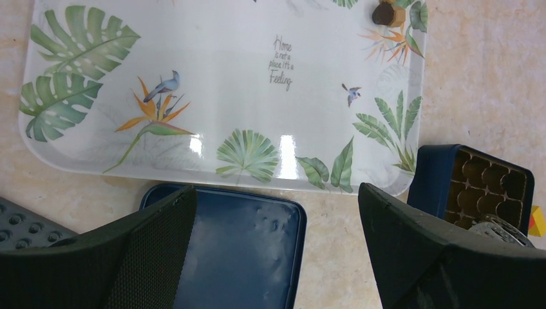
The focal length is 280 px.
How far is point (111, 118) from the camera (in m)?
0.270
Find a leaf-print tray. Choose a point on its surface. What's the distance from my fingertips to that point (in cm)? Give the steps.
Where the fingertips would meet: pixel (277, 190), depth ≈ 14.9 cm
Leaf-print tray: pixel (237, 93), depth ≈ 31.3 cm
Ahead = object depth − fingertip depth = 31.3 − 14.9 = 16.4 cm
Right of the fingertips ≈ -4.5 cm
Down from the fingertips ≈ -8.9 cm
Distance = √(ahead² + right² + down²) = √(16.4² + (-4.5)² + (-8.9)²) = 19.2 cm
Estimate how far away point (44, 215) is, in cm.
25.3
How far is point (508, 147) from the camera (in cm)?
49.7
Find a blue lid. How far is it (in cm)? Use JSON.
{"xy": [245, 248], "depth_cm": 32.0}
